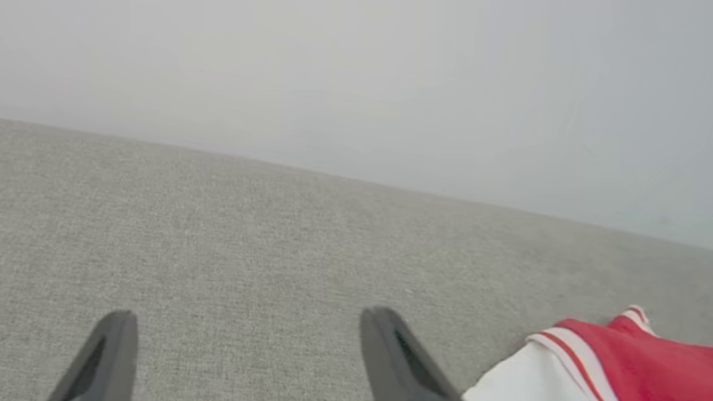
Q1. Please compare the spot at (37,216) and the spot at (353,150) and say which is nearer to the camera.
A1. the spot at (37,216)

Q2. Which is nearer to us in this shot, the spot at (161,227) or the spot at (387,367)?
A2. the spot at (387,367)

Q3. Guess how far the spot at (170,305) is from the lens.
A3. 10.3 inches

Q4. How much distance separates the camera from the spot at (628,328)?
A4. 13.0 inches

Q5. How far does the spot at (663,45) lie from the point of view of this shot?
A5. 26.0 inches

